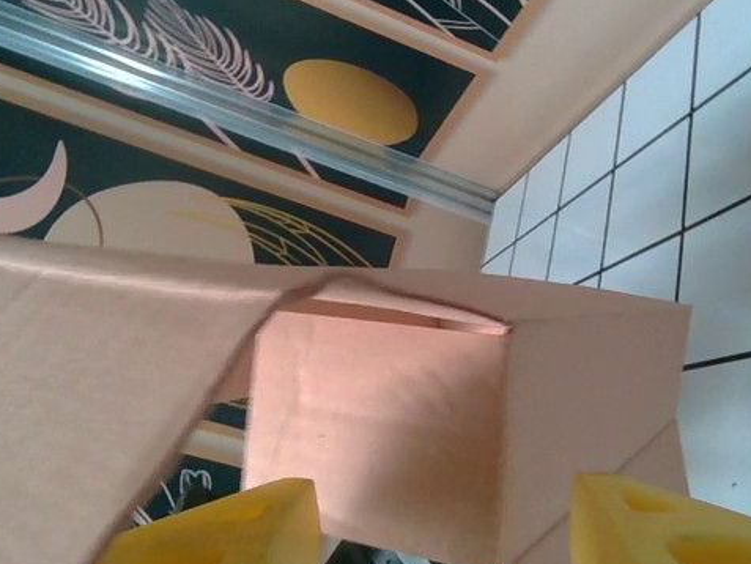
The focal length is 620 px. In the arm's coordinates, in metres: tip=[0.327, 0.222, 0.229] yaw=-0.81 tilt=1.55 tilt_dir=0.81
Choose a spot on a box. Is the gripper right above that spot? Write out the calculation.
Box: at (399, 415)
Going straight down, the gripper lands: right of the image
Error right in the image ≈ -0.003 m
Error up in the image ≈ 0.019 m
Image right, in the arm's axes = (cos(yaw), sin(yaw)) = (cos(-0.81), sin(-0.81)) = (0.689, -0.724)
Image up, in the arm's axes = (-sin(yaw), cos(yaw)) = (0.724, 0.689)
Move = error right * image right + error up * image up = -0.003 * (0.689, -0.724) + 0.019 * (0.724, 0.689) = (0.012, 0.015) m
New position = tip + move = (0.327, 0.222) + (0.012, 0.015) = (0.339, 0.237) m
Distance to move = sqrt(0.012^2 + 0.015^2) = 0.019 m
Lined up (within 0.02 m)? 0.019 < 0.02, so yes
